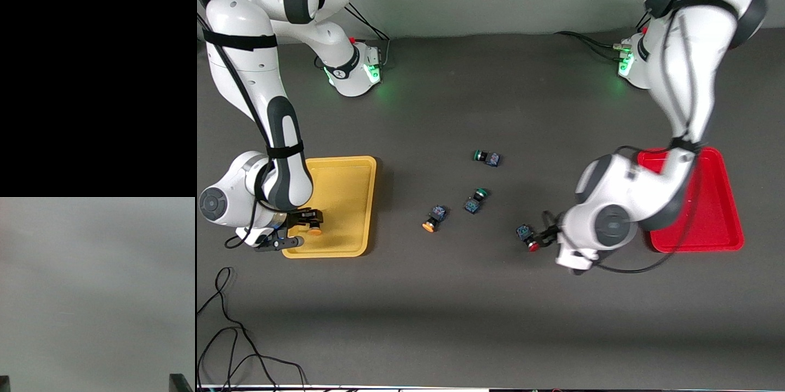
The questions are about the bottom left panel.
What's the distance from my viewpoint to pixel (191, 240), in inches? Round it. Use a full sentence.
In camera coordinates, pixel (191, 240) has a depth of 12 in.
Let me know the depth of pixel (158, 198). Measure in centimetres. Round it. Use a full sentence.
From the lens, pixel (158, 198) is about 29 cm away.
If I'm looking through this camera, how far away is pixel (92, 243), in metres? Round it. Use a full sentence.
The camera sees pixel (92, 243) at a depth of 0.32 m.
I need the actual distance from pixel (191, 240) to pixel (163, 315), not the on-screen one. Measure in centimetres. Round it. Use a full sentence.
The segment joining pixel (191, 240) and pixel (163, 315) has a length of 11 cm.
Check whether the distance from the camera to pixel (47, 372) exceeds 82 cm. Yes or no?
no
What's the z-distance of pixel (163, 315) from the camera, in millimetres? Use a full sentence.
Measured from the camera, pixel (163, 315) is 360 mm away.
